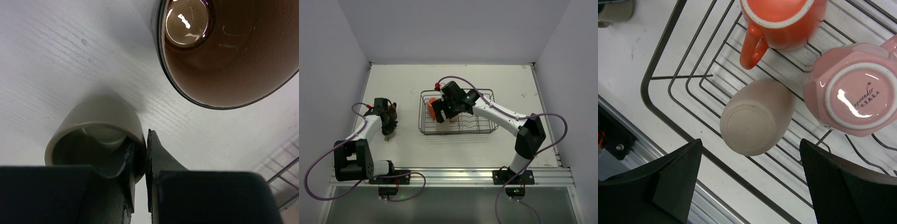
**What is the true 3D distance from the handle located at column 748, row 49 to point column 662, row 209?**
145 millimeters

**Please determine how far apart point column 658, row 194 and point column 716, row 174 are.**
278 millimeters

**Find the distance between point column 754, row 184 and point column 843, row 168.**
271 millimeters

**500 millimeters: is point column 877, row 18 farther than that from the camera?**
no

**does the handle located at column 748, row 49 sit further than 70 millimeters away from the lens**
yes

**What depth would a depth sensor at the camera report for point column 716, row 174?**
344 millimeters

